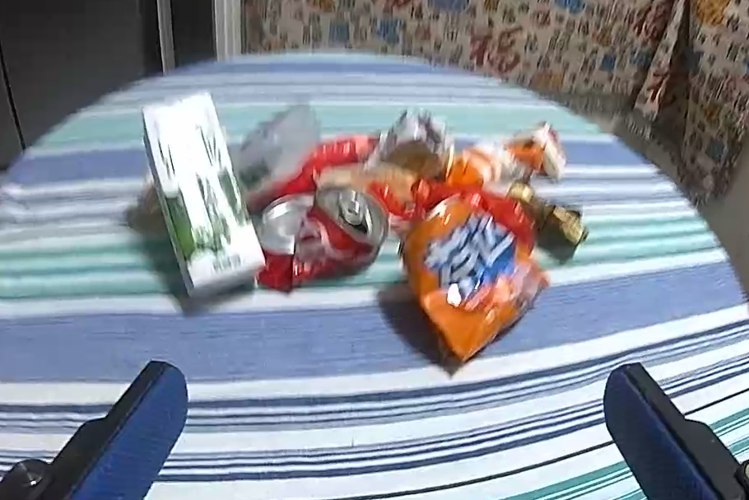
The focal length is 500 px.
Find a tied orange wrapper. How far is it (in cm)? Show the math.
Position in the image: (472, 271)
Endpoints: (438, 202), (510, 324)
Size in pixels = √((510 - 438)² + (324 - 202)²) = 142 px
Real size ≈ 8.3 cm
Distance = focal length × real size / size in pixels = 500 × 8.3 / 142 = 29.2 cm
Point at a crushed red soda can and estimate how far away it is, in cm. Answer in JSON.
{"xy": [326, 234], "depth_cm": 30.4}
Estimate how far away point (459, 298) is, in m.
0.277
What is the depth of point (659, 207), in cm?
44.3
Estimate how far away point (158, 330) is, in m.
0.270
